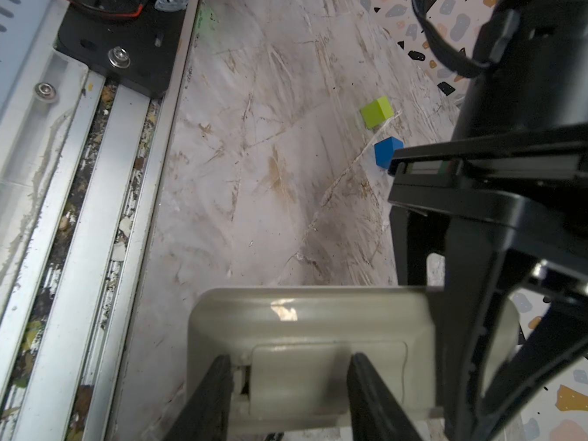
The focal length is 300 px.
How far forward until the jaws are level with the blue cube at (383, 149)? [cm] Something like 34 cm.
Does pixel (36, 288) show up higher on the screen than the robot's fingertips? Yes.
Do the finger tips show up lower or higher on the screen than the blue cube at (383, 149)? The finger tips are lower in the photo.
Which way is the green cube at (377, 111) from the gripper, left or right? Right!
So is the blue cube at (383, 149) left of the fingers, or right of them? Right, no doubt.
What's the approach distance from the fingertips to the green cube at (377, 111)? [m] I'd say 0.36 m.
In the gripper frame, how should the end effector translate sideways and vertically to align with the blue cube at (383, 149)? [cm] Go 13 cm to the right and 4 cm down.
